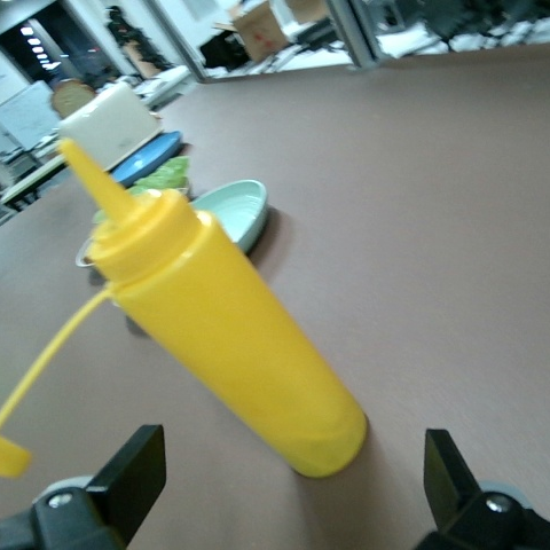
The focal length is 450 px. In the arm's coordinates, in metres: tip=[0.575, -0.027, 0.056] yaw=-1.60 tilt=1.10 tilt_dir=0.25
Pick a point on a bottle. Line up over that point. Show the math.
Bottle: pixel (227, 332)
Going straight down, the gripper lands at: (369, 504)
Gap right in the picture ≈ -0.005 m
Gap up in the picture ≈ 0.020 m
Picture right, in the arm's axes = (cos(yaw), sin(yaw)) = (cos(-1.60), sin(-1.60)) = (-0.029, -1.000)
Picture up, in the arm's axes = (-sin(yaw), cos(yaw)) = (1.000, -0.029)
Move = gap right × picture right + gap up × picture up = -0.005 × (-0.029, -1.000) + 0.020 × (1.000, -0.029) = (0.020, 0.004) m
Goal = tip + move = (0.575, -0.027) + (0.020, 0.004) = (0.595, -0.023) m
Length of the move = √(0.020² + 0.004²) = 0.02040 m
Already lined up (within 0.02 m)? 0.02040 ≥ 0.02, so no
